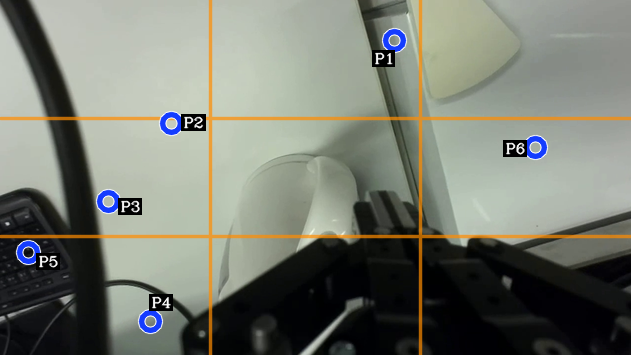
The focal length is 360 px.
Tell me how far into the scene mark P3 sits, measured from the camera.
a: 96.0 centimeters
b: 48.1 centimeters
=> b
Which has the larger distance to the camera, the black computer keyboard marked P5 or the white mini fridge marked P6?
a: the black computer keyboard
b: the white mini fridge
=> a
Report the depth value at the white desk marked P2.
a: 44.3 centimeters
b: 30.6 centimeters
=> a
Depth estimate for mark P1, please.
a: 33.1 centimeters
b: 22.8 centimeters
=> a
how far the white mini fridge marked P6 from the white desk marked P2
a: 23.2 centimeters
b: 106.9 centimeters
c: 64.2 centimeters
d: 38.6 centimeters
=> d
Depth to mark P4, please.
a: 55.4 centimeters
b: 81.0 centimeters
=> a
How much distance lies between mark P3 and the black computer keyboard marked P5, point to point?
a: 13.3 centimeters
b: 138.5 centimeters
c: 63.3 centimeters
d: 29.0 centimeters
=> a
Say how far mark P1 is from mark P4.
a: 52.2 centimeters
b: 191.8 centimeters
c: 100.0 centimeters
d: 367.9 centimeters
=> a
